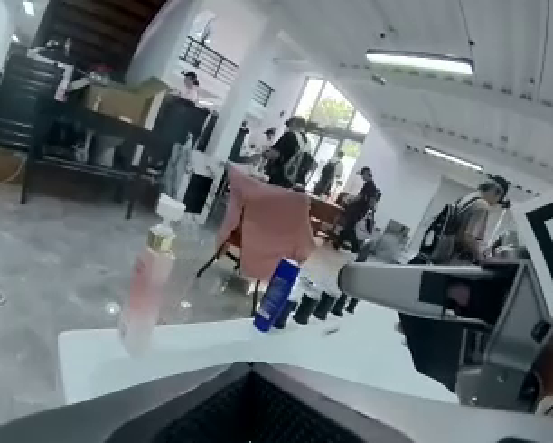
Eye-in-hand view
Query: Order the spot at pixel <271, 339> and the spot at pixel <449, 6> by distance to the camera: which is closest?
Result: spot at pixel <271, 339>
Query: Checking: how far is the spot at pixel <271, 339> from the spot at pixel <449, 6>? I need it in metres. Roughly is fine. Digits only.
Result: 3.0
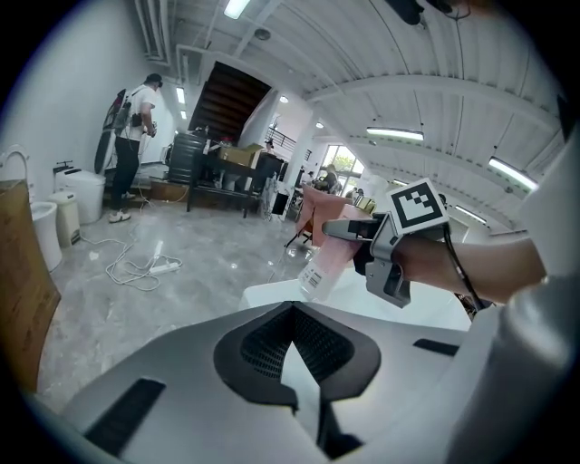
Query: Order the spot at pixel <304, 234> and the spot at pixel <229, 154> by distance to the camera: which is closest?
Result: spot at pixel <304, 234>
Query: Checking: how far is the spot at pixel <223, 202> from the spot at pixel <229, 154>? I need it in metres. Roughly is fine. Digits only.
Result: 1.0
